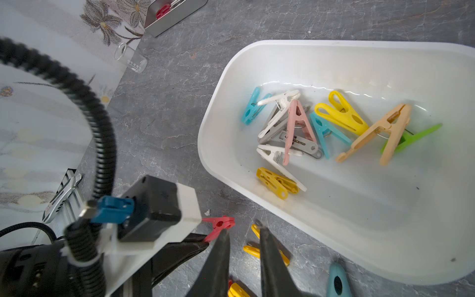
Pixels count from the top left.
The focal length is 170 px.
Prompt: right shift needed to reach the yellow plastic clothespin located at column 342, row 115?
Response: Yes.

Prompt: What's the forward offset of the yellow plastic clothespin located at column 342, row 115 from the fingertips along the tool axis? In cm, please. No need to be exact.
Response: 11 cm forward.

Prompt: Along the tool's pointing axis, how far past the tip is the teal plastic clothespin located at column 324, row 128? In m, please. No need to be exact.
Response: The teal plastic clothespin located at column 324, row 128: 0.12 m.

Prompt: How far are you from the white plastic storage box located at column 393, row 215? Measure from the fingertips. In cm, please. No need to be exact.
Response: 16 cm in a straight line.

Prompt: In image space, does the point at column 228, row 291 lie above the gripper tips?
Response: No.

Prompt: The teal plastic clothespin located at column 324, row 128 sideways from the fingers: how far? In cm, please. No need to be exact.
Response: My estimate is 10 cm right.

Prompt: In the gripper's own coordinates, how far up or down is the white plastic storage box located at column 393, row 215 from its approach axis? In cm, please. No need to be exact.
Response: Move 4 cm down.

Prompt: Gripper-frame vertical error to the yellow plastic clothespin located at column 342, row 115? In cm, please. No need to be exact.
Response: Go 3 cm up.

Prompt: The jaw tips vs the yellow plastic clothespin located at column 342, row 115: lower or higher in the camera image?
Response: The jaw tips are lower in the camera image.

